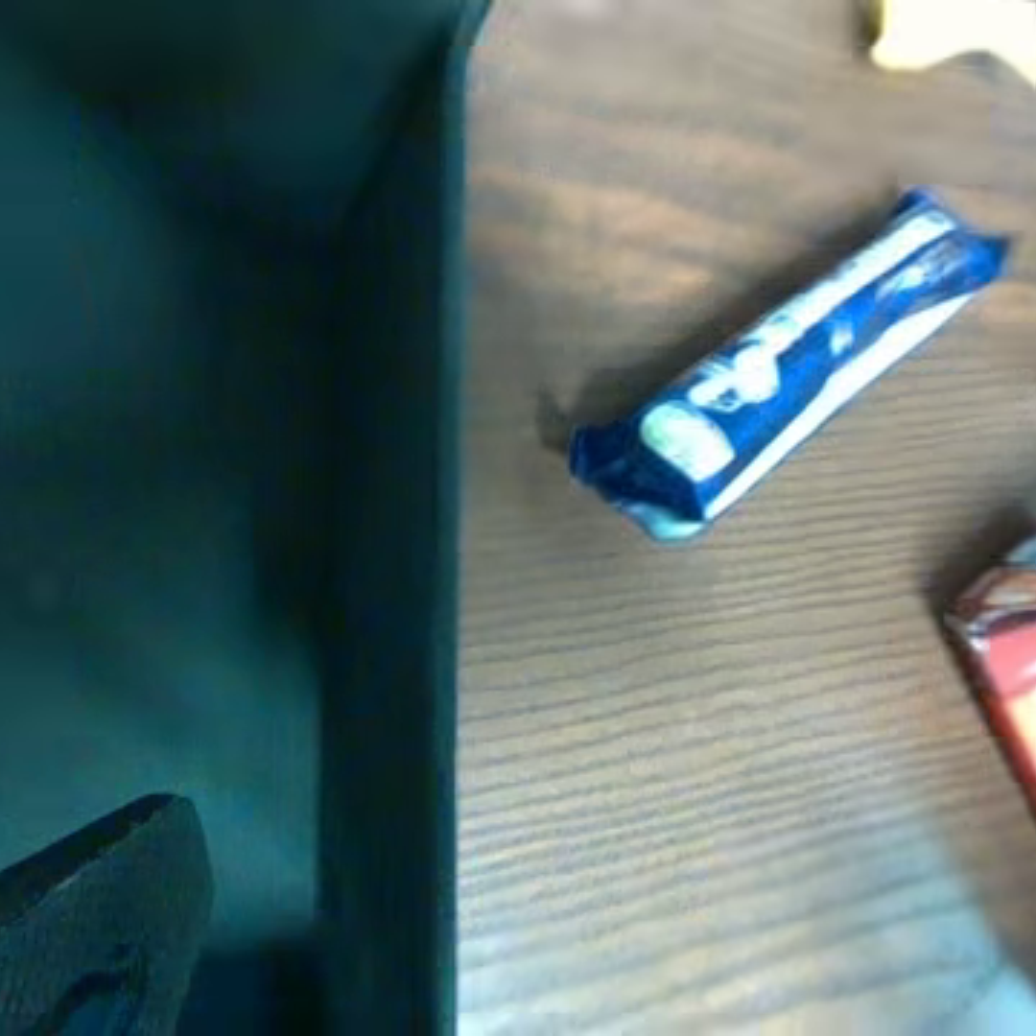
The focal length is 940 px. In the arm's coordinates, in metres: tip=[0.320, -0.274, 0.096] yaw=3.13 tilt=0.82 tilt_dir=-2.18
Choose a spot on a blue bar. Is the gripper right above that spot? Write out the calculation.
Blue bar: pixel (795, 364)
Going straight down, the gripper lands at: (353, 777)
Error right in the image ≈ 0.087 m
Error up in the image ≈ 0.092 m
Image right, in the arm's axes = (cos(yaw), sin(yaw)) = (cos(3.13), sin(3.13)) = (-1.000, 0.012)
Image up, in the arm's axes = (-sin(yaw), cos(yaw)) = (-0.012, -1.000)
Move = error right · image right + error up · image up = 0.087 · (-1.000, 0.012) + 0.092 · (-0.012, -1.000) = (-0.088, -0.091) m
Target = tip + move = (0.320, -0.274) + (-0.088, -0.091) = (0.232, -0.365) m
Length of the move = √((-0.088)² + (-0.091)²) = 0.127 m
Lined up (within 0.02 m)? 0.127 ≥ 0.02, so no
